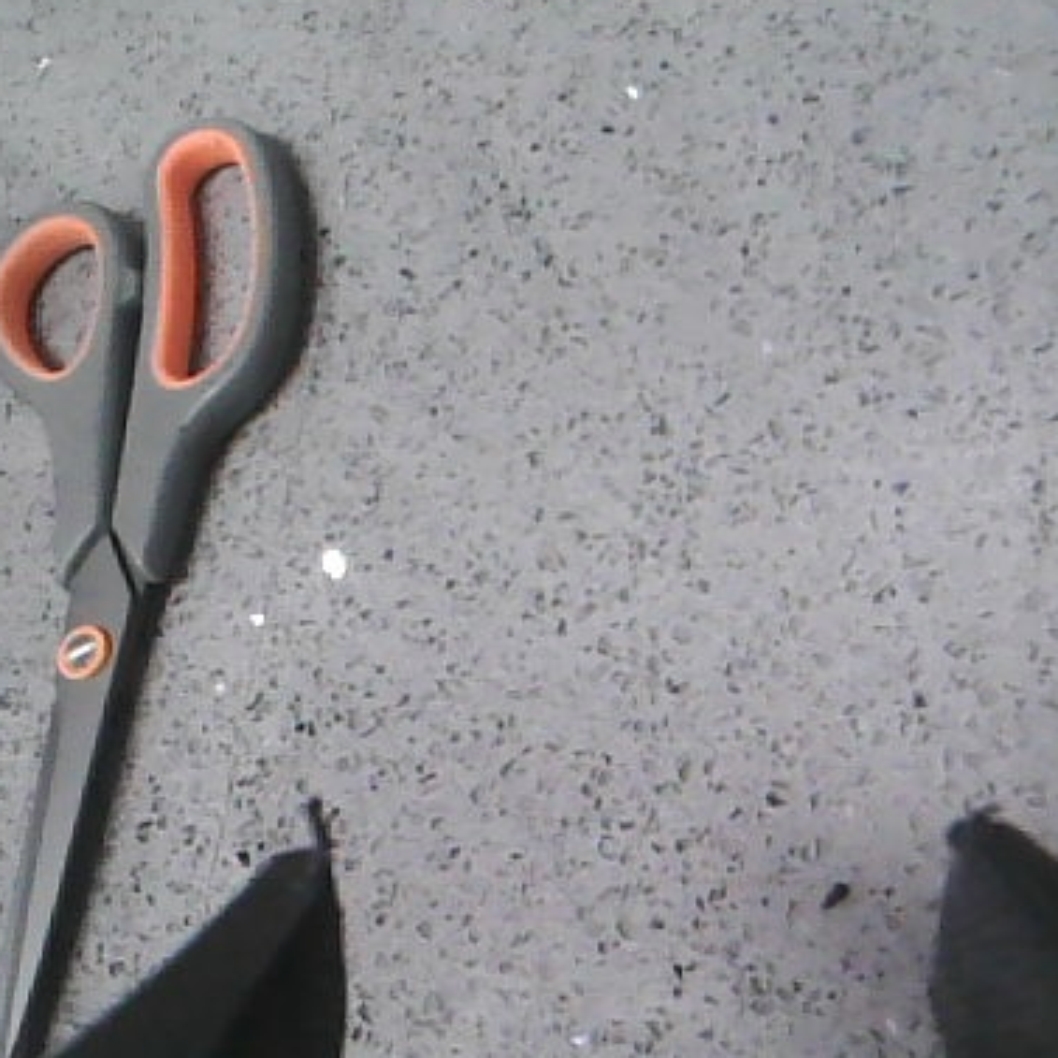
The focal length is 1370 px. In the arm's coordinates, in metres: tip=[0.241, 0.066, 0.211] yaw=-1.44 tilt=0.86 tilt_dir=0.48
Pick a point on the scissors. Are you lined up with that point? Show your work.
Scissors: pixel (141, 411)
Going straight down, the gripper lands at: (906, 1037)
Error right in the picture: about -0.137 m
Error up in the picture: about 0.128 m
Picture right, in the arm's axes = (cos(yaw), sin(yaw)) = (cos(-1.44), sin(-1.44)) = (0.130, -0.991)
Picture up, in the arm's axes = (-sin(yaw), cos(yaw)) = (0.991, 0.130)
Move = error right * picture right + error up * picture up = -0.137 * (0.130, -0.991) + 0.128 * (0.991, 0.130) = (0.109, 0.152) m
New position = tip + move = (0.241, 0.066) + (0.109, 0.152) = (0.350, 0.218) m
Length of the move = sqrt(0.109^2 + 0.152^2) = 0.187 m
Lined up (within 0.02 m)? 0.187 >= 0.02, so no
